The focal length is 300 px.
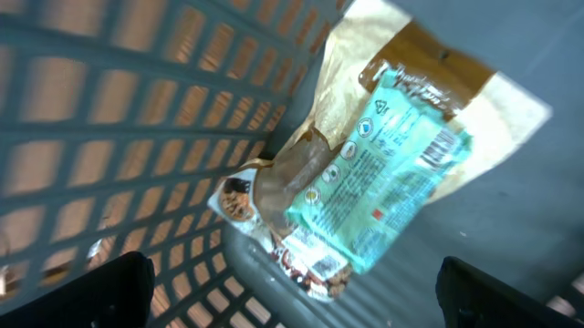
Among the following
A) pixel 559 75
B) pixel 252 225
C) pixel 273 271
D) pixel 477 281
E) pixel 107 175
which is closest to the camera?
pixel 477 281

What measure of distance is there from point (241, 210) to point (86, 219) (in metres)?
0.121

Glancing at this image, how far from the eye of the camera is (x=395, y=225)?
19.9 centimetres

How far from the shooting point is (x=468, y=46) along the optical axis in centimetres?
21.5

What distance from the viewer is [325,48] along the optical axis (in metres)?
0.243

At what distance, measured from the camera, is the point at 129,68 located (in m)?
0.132

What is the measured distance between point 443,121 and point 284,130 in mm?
129

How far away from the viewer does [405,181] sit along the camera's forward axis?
0.198m

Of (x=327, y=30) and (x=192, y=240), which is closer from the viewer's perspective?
(x=327, y=30)

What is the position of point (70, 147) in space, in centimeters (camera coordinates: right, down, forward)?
(-9.9, -0.8, 13.1)

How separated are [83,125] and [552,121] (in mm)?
276

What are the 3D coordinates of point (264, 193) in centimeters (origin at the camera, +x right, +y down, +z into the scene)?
(-2.4, 2.4, 25.1)

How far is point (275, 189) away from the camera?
0.241m

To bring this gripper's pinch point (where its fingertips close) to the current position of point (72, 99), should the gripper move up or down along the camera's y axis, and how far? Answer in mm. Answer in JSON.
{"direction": "up", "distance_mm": 60}

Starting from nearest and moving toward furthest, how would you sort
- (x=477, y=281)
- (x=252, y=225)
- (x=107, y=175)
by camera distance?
(x=477, y=281) → (x=107, y=175) → (x=252, y=225)

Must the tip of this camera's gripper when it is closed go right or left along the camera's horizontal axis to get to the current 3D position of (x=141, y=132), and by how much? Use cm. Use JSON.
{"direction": "left", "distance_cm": 8.0}

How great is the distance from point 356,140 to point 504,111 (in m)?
0.104

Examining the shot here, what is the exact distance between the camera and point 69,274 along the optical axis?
17.5 centimetres

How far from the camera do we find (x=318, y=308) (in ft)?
0.922

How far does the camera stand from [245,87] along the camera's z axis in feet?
0.667

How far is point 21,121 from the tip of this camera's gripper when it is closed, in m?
0.114

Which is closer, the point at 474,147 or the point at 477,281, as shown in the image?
the point at 477,281

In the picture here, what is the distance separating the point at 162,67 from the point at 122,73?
20mm

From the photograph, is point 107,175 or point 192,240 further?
point 192,240

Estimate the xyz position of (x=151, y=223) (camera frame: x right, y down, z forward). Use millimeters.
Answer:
(-100, 42, 209)

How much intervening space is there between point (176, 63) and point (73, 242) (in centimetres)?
11.5

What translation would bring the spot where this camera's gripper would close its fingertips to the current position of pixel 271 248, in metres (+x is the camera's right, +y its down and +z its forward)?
(-0.018, 0.040, 0.167)
